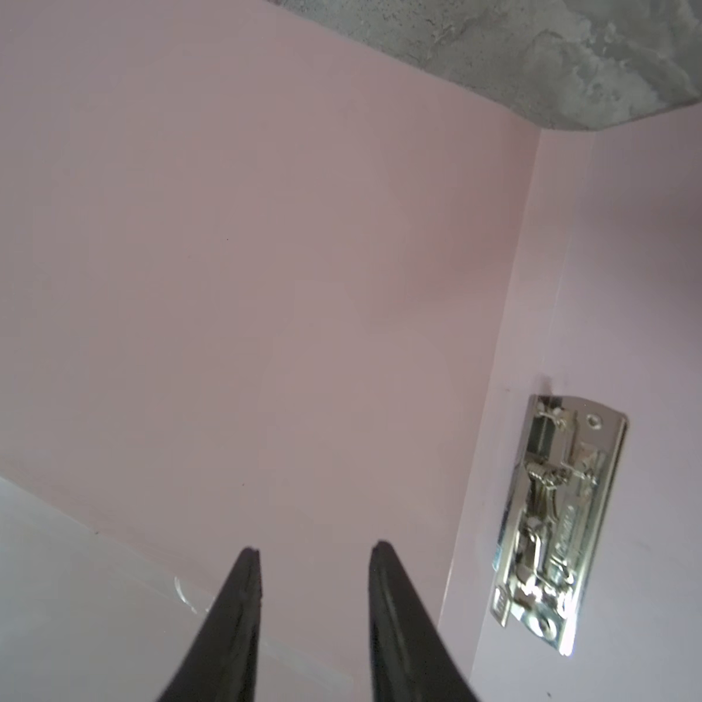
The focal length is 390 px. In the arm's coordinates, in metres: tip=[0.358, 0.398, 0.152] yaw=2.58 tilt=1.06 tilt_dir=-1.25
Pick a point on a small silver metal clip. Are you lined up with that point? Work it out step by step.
Small silver metal clip: at (572, 440)
Spot straight below the gripper: (541, 490)
Offset right in the image: about 0.013 m
Offset up in the image: about 0.020 m
Image right, in the arm's axes = (cos(yaw), sin(yaw)) = (cos(2.58), sin(2.58)) = (-0.846, 0.533)
Image up, in the arm's axes = (-sin(yaw), cos(yaw)) = (-0.533, -0.846)
Move = offset right * image right + offset up * image up = 0.013 * (-0.846, 0.533) + 0.020 * (-0.533, -0.846) = (-0.022, -0.010) m
Goal = tip + move = (0.358, 0.398) + (-0.022, -0.010) = (0.336, 0.388) m
Length of the move = sqrt((-0.022)^2 + (-0.010)^2) = 0.024 m
Lined up (within 0.02 m)? 0.024 >= 0.02, so no
